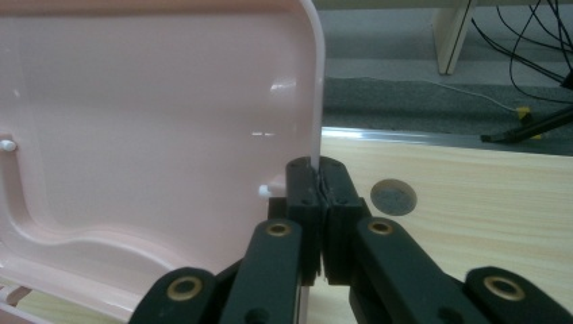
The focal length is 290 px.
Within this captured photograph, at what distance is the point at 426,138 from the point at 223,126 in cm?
122.4

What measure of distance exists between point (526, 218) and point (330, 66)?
1456mm

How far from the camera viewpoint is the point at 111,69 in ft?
0.571

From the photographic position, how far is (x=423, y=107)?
1334 mm

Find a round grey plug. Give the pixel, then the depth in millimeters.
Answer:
(393, 197), 333 millimeters

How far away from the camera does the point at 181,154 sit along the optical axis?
0.568 feet

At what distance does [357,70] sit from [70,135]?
155.1 cm

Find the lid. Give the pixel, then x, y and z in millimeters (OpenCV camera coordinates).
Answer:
(156, 101), at (-76, -35, 172)

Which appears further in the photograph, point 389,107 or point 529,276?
point 389,107

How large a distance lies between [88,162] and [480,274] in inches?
8.34

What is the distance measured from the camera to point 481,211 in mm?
305

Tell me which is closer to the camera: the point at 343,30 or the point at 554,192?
the point at 554,192

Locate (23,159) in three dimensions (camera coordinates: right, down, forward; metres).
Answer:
(-0.176, -0.001, 0.195)

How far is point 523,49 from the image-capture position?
4.888 feet

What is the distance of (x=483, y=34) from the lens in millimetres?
1610

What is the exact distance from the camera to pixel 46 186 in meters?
0.195

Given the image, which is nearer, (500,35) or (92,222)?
(92,222)

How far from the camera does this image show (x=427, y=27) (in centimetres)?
176.6

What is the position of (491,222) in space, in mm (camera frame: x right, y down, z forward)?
(209, 61, 297)
